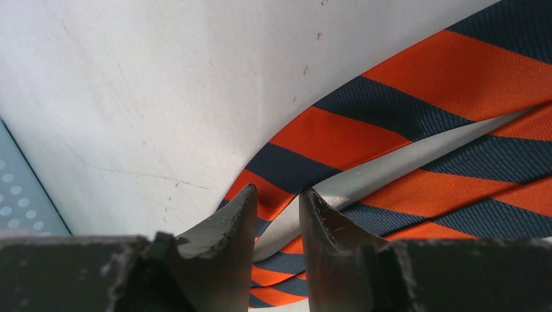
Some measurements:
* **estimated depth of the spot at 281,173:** 5.8 in
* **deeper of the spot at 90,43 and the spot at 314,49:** the spot at 90,43
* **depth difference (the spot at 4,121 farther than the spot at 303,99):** 6.1 in
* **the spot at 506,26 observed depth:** 3.4 in
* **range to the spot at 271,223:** 6.9 in
